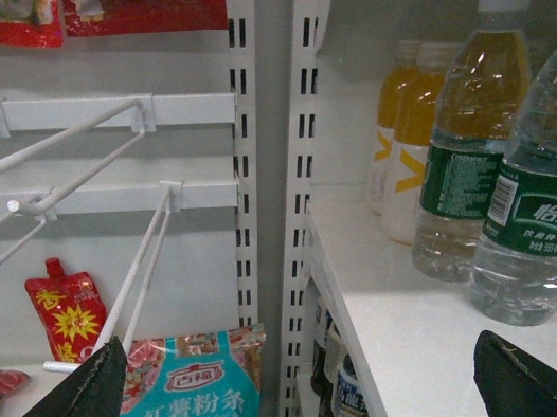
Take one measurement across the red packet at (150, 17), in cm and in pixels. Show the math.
Actual size ≈ 14.8 cm
Endpoints: (65, 17), (227, 17)
Size in pixels = 227 − 65 = 162 px
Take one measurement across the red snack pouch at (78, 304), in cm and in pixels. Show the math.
Actual size ≈ 8.1 cm
Endpoints: (42, 320), (98, 296)
Size in pixels = √((98 − 42)² + (320 − 296)²) = 61 px
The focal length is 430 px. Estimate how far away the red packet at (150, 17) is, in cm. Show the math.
Depth = focal length × actual size ÷ size in pixels = 430 × 14.8 ÷ 162 = 39.3 cm
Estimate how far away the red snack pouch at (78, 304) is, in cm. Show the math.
Depth = focal length × actual size ÷ size in pixels = 430 × 8.1 ÷ 61 = 57.1 cm
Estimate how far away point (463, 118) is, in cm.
30.8
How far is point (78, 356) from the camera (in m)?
0.58
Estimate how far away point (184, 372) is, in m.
0.56
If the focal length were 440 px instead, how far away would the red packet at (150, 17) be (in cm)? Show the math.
Depth = focal length × actual size ÷ size in pixels = 440 × 14.8 ÷ 162 = 40.2 cm
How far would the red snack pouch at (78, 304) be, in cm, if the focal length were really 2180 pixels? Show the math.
Depth = focal length × actual size ÷ size in pixels = 2180 × 8.1 ÷ 61 = 289.5 cm
